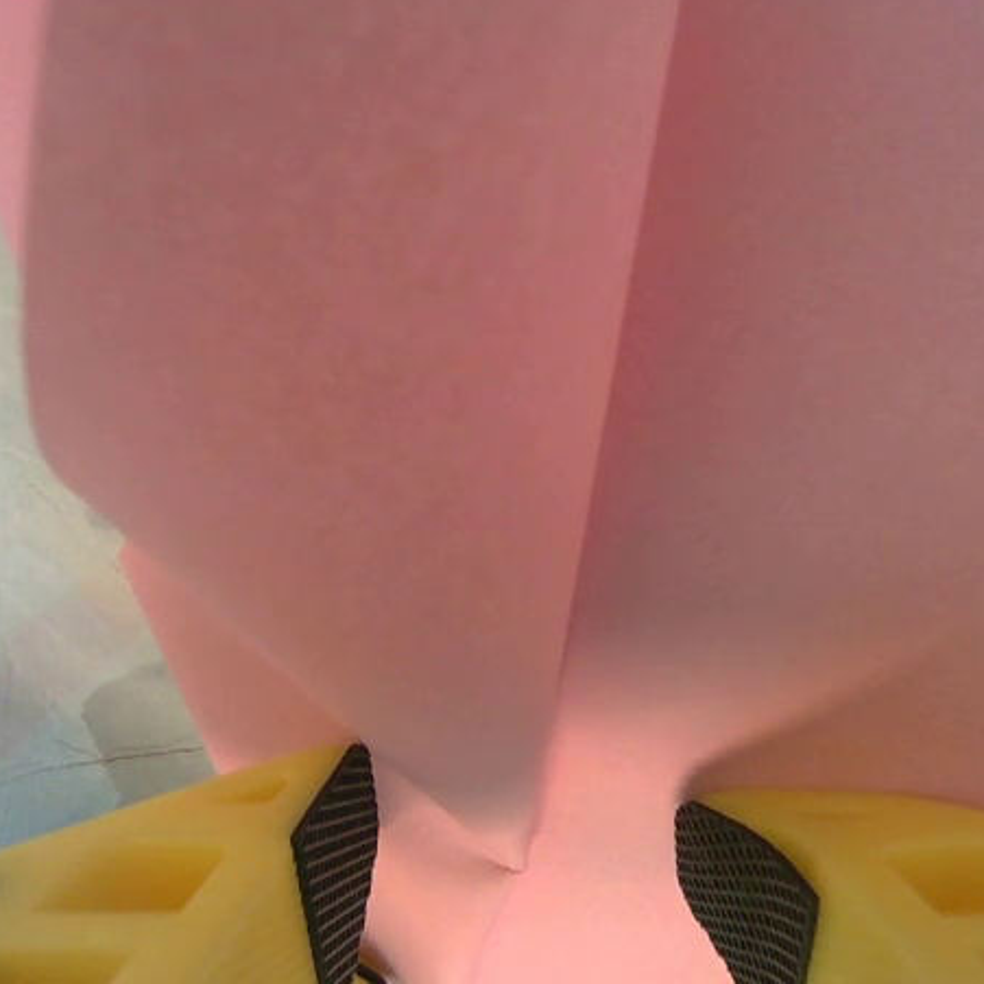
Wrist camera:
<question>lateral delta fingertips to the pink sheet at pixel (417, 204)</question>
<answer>1.0cm left</answer>
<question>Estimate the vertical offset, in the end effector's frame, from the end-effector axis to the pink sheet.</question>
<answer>6.2cm up</answer>
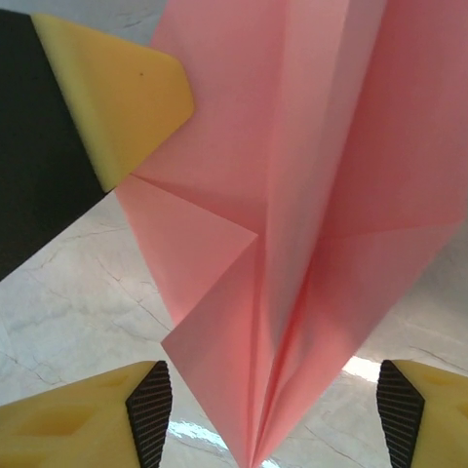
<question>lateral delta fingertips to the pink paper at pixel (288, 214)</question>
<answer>0.4cm right</answer>
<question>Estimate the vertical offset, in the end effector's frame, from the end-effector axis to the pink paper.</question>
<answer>3.3cm up</answer>
